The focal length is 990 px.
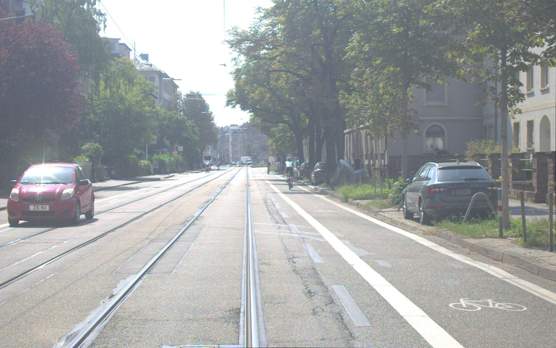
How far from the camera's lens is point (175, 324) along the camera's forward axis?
30.1 ft

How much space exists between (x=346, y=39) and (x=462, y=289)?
134 ft

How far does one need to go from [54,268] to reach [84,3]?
54.4m

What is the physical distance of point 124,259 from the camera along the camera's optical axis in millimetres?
15359

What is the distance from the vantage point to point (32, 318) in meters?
9.53

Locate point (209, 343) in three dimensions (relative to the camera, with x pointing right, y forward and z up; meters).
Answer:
(-0.55, 8.16, -1.41)

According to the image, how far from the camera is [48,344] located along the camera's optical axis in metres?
8.20

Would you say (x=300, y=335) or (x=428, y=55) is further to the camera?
(x=428, y=55)

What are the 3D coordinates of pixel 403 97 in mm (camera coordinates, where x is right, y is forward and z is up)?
(4149, 32379, 2361)

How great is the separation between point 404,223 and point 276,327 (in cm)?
1711

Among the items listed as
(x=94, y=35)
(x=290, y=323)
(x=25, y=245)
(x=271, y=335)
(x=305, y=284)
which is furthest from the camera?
(x=94, y=35)

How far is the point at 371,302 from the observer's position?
10.6 meters

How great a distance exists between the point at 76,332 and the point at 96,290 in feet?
9.63

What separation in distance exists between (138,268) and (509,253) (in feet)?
18.9

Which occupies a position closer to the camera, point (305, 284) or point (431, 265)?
point (305, 284)

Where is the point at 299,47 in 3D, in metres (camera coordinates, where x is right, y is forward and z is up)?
(1.19, 50.83, 6.27)

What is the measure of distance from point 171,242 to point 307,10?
35.5 meters

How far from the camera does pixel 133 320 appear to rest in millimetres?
9343

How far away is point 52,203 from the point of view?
24.2m

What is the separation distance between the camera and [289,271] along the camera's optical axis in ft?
45.3

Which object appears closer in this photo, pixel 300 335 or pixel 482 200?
pixel 300 335

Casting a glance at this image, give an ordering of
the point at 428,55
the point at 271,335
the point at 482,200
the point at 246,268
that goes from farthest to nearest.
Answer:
the point at 428,55
the point at 482,200
the point at 246,268
the point at 271,335

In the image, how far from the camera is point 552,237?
1717 cm
